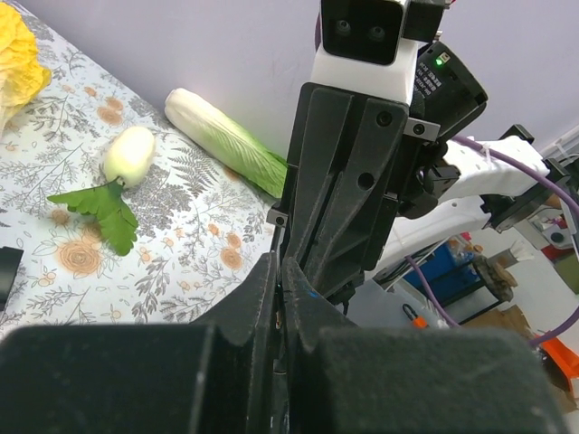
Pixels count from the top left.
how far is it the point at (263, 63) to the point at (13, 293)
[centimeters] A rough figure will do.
52 cm
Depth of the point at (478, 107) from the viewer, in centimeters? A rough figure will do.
25 cm
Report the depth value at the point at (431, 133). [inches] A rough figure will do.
8 in
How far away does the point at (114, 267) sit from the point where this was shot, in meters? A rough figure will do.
0.41 m
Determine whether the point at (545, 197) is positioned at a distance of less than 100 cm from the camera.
yes
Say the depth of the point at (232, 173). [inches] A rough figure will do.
28 in
